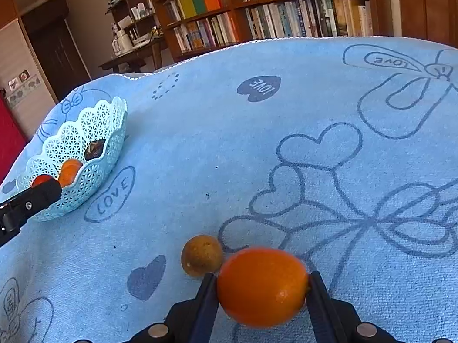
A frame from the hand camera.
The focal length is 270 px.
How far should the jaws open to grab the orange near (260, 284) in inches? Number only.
1.5
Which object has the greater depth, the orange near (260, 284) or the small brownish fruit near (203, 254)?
small brownish fruit
